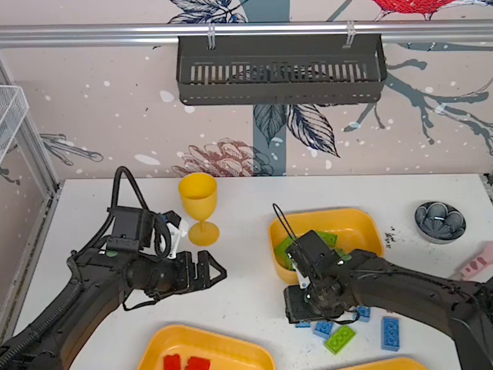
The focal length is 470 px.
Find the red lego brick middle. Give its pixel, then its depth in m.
(197, 367), 0.902 m
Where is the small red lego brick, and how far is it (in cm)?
(171, 364), 91.0 cm
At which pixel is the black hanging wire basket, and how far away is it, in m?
(210, 72), 0.972 m
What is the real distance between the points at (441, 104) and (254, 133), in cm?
46.1
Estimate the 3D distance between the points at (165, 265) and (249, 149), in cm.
54.2
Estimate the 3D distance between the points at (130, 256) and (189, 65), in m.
0.49
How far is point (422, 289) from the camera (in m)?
0.59
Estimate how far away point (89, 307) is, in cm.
56.3
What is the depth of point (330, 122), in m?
1.18
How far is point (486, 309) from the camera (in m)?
0.56
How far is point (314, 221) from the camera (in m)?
1.13
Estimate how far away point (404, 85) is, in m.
1.10
